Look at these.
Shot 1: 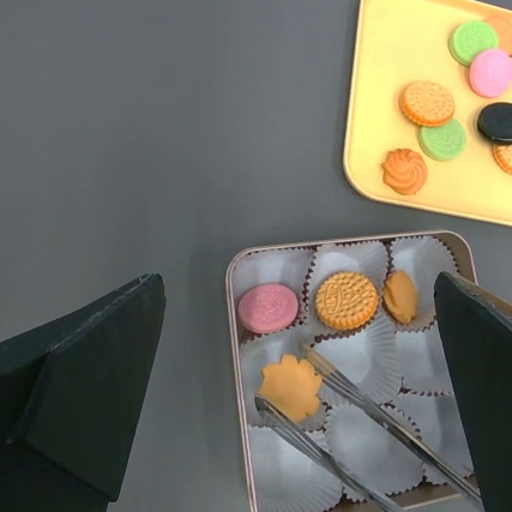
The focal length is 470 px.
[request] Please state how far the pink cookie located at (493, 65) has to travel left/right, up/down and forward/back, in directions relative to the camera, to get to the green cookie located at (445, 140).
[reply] left: 0.051 m; down: 0.075 m; back: 0.017 m
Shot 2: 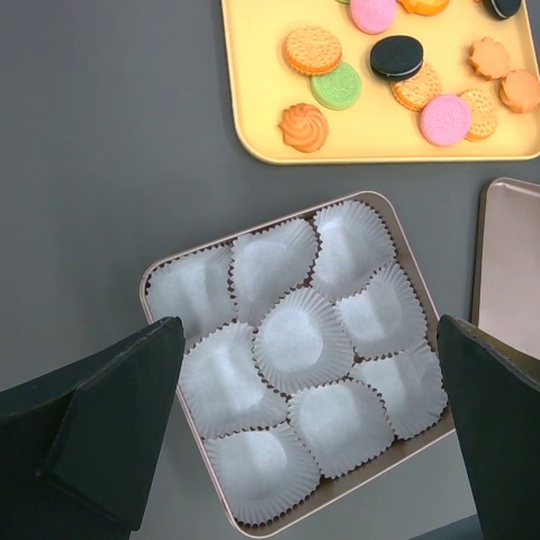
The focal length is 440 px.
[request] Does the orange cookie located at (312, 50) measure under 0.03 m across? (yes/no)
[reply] no
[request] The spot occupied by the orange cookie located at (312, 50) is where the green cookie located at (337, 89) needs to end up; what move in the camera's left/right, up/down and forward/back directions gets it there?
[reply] left: 0.021 m; up: 0.029 m; back: 0.009 m
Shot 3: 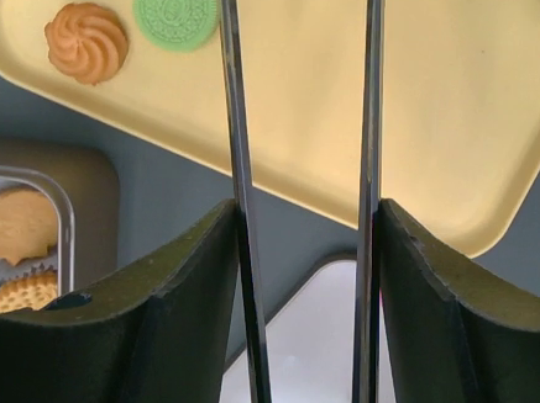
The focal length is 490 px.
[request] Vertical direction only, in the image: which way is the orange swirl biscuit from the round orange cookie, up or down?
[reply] up
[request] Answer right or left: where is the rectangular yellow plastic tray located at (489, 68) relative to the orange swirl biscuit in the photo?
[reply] right
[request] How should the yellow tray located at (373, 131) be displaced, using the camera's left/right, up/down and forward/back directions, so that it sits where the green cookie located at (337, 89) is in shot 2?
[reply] left: 0.033 m; up: 0.031 m; back: 0.014 m
